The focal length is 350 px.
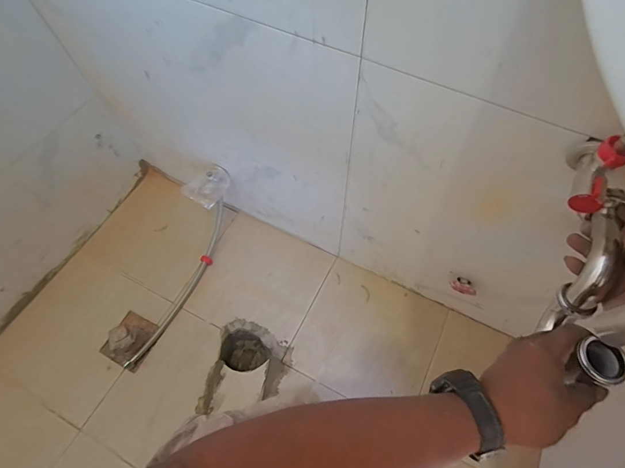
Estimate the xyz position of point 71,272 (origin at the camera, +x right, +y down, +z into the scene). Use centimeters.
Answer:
(-63.9, 10.2, 97.4)

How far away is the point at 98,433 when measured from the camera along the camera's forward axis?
2.570 ft

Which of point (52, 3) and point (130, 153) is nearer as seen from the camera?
point (52, 3)

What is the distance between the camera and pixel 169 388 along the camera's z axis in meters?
0.810

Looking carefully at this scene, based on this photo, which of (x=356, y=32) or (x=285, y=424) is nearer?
(x=285, y=424)

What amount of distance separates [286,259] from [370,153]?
47.0 centimetres

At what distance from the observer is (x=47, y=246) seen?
884mm

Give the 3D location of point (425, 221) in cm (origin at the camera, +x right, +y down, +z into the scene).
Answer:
(19.6, -2.2, 60.5)

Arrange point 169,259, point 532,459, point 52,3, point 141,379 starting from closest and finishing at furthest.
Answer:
point 52,3
point 532,459
point 141,379
point 169,259

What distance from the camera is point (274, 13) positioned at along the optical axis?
40.6 centimetres

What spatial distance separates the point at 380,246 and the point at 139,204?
67.9 cm

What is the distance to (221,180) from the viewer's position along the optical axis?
825 millimetres

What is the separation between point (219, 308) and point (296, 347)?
21.6 cm

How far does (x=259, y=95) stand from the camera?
0.573 meters

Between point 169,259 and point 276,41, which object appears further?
point 169,259

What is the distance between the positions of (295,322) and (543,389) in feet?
1.967

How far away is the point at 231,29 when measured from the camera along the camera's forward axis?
0.464m

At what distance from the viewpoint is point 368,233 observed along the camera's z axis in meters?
0.733

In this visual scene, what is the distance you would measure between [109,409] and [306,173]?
26.29 inches

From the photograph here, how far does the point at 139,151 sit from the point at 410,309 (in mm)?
808

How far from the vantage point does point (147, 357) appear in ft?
2.719

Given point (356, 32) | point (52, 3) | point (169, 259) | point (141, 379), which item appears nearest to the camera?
point (356, 32)

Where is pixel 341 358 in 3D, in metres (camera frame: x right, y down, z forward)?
(0.067, 0.282, 0.802)
